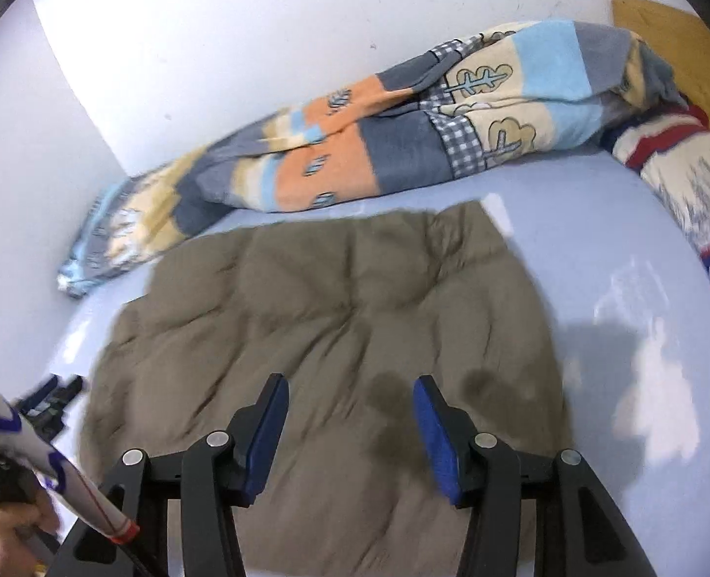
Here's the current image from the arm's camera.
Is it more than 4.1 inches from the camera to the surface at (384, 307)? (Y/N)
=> Y
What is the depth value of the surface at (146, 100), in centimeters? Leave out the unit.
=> 73.4
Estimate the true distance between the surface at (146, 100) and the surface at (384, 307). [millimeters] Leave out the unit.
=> 1167
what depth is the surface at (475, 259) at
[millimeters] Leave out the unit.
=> 217
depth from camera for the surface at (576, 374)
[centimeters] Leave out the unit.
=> 20.9
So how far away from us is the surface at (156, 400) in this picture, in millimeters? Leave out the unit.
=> 182
